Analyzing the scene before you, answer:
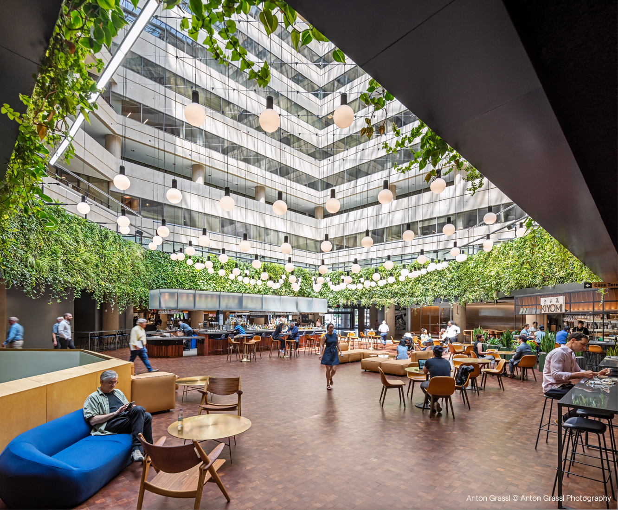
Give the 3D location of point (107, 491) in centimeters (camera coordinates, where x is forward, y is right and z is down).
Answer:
(354, -197, 232)

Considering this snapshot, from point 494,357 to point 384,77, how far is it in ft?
36.1

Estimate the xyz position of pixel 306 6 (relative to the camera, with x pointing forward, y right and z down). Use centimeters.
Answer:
(134, -1, -92)

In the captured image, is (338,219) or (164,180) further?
(338,219)

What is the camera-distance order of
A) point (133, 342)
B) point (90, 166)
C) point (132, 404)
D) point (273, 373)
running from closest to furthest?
point (132, 404) → point (133, 342) → point (273, 373) → point (90, 166)

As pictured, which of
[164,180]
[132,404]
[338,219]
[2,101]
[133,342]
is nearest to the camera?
[2,101]

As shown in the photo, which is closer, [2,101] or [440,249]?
[2,101]

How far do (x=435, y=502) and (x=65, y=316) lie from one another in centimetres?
1118

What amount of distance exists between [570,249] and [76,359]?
854 centimetres

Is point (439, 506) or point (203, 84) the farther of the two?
point (203, 84)

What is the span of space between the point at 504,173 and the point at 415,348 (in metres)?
15.2

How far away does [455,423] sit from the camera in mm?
5906

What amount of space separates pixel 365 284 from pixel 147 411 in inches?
453

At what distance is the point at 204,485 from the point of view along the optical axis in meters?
3.70

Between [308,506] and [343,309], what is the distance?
2423 centimetres

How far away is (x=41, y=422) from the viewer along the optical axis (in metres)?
3.96

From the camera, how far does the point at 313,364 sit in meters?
12.7

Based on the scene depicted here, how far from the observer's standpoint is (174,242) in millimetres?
18453

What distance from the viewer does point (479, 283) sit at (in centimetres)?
1820

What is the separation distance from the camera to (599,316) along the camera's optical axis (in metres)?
12.7

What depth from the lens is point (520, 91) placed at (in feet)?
5.60

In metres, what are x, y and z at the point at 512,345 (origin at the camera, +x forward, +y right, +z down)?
(12.41, 6.97, 3.09)

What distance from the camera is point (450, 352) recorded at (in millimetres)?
12945
